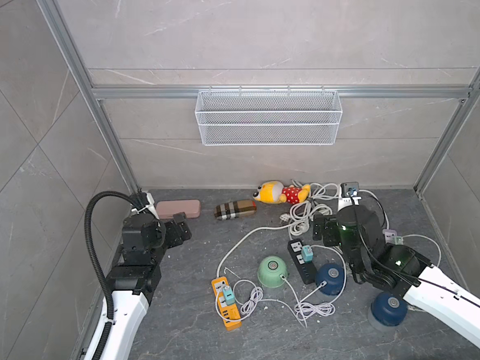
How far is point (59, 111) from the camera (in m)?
0.811
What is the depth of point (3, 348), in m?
0.651
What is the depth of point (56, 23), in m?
0.779
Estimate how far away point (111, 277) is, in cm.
53.1
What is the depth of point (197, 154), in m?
1.133
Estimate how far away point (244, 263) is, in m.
1.016
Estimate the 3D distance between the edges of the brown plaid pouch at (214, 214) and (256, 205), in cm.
16.1
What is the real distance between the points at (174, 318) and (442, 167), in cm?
111.5
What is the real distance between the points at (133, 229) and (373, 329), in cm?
71.8
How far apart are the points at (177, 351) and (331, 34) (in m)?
0.982
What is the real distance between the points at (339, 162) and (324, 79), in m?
0.342
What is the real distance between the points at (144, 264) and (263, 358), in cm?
45.2
